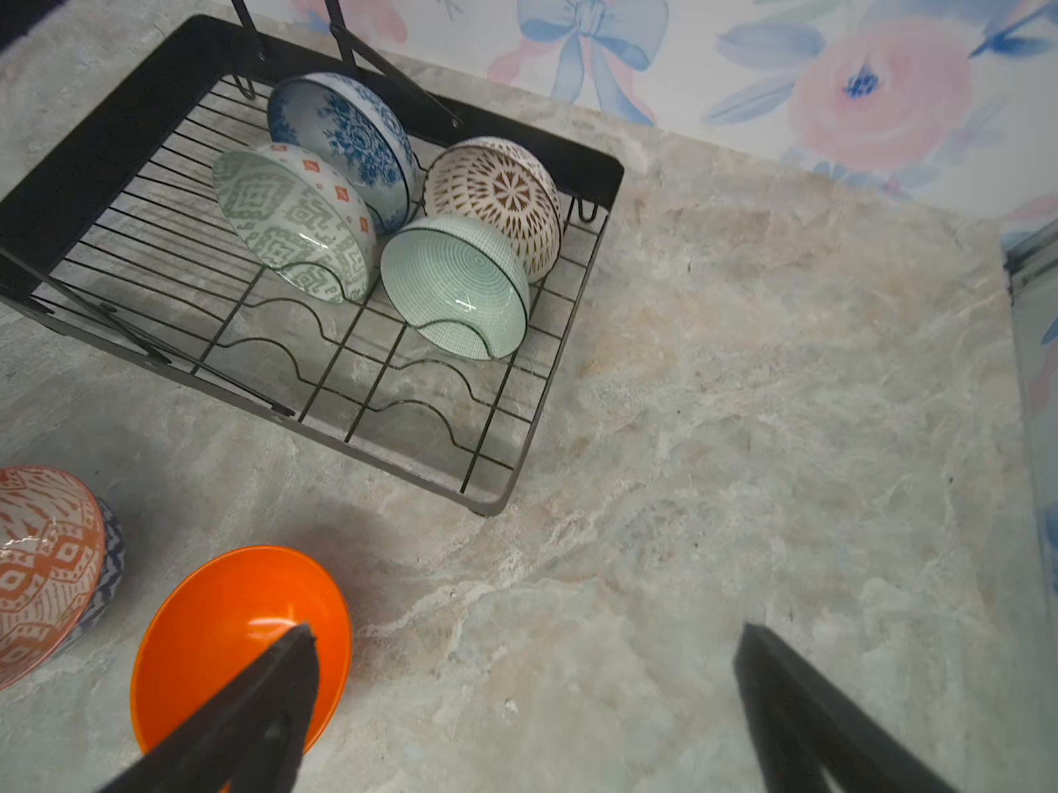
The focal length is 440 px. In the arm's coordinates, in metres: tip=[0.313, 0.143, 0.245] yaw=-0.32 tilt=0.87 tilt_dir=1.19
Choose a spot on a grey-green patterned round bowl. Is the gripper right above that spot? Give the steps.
Grey-green patterned round bowl: at (453, 279)
Where the gripper would land: (502, 614)
Gap right in the picture ≈ -0.041 m
Gap up in the picture ≈ 0.219 m
Picture right, in the arm's axes = (cos(yaw), sin(yaw)) = (cos(-0.32), sin(-0.32)) = (0.949, -0.315)
Picture up, in the arm's axes = (-sin(yaw), cos(yaw)) = (0.315, 0.949)
Move = gap right * picture right + gap up * picture up = -0.041 * (0.949, -0.315) + 0.219 * (0.315, 0.949) = (0.030, 0.221) m
New position = tip + move = (0.313, 0.143) + (0.030, 0.221) = (0.343, 0.364) m
Distance to move = sqrt(0.030^2 + 0.221^2) = 0.223 m
Lined up (within 0.02 m)? 0.223 >= 0.02, so no
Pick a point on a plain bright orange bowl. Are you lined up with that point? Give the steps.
Plain bright orange bowl: at (264, 590)
Where the gripper would land: (502, 614)
Gap right in the picture ≈ -0.148 m
Gap up in the picture ≈ 0.015 m
Picture right, in the arm's axes = (cos(yaw), sin(yaw)) = (cos(-0.32), sin(-0.32)) = (0.949, -0.315)
Picture up, in the arm's axes = (-sin(yaw), cos(yaw)) = (0.315, 0.949)
Move = gap right * picture right + gap up * picture up = -0.148 * (0.949, -0.315) + 0.015 * (0.315, 0.949) = (-0.136, 0.061) m
New position = tip + move = (0.313, 0.143) + (-0.136, 0.061) = (0.177, 0.204) m
Distance to move = sqrt((-0.136)^2 + 0.061^2) = 0.149 m
Lined up (within 0.02 m)? 0.149 >= 0.02, so no
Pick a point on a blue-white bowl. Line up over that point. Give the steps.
Blue-white bowl: at (326, 113)
Where the gripper would land: (502, 614)
Gap right in the picture ≈ -0.148 m
Gap up in the picture ≈ 0.350 m
Picture right, in the arm's axes = (cos(yaw), sin(yaw)) = (cos(-0.32), sin(-0.32)) = (0.949, -0.315)
Picture up, in the arm's axes = (-sin(yaw), cos(yaw)) = (0.315, 0.949)
Move = gap right * picture right + gap up * picture up = -0.148 * (0.949, -0.315) + 0.350 * (0.315, 0.949) = (-0.030, 0.379) m
New position = tip + move = (0.313, 0.143) + (-0.030, 0.379) = (0.283, 0.522) m
Distance to move = sqrt((-0.030)^2 + 0.379^2) = 0.380 m
Already lined up (within 0.02 m)? 0.380 >= 0.02, so no
